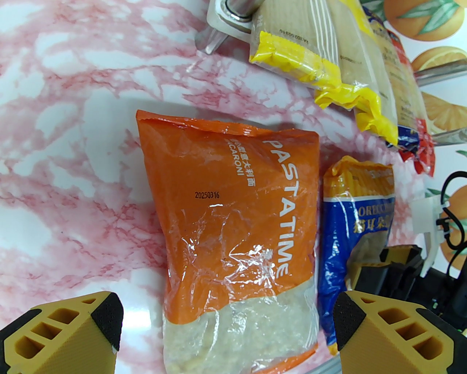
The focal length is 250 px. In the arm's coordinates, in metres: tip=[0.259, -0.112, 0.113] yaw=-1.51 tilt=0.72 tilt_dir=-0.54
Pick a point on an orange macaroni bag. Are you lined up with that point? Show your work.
Orange macaroni bag: pixel (226, 204)
Where the gripper would land if it went straight down: (168, 269)
Gap right in the picture ≈ 0.038 m
Gap up in the picture ≈ 0.043 m
Picture right, in the arm's axes = (cos(yaw), sin(yaw)) = (cos(-1.51), sin(-1.51)) = (0.061, -0.998)
Picture up, in the arm's axes = (-sin(yaw), cos(yaw)) = (0.998, 0.061)
Move = gap right * picture right + gap up * picture up = 0.038 * (0.061, -0.998) + 0.043 * (0.998, 0.061) = (0.045, -0.035) m
New position = tip + move = (0.259, -0.112) + (0.045, -0.035) = (0.304, -0.147) m
Length of the move = sqrt(0.045^2 + (-0.035)^2) = 0.057 m
Lined up (within 0.02 m)? 0.057 >= 0.02, so no
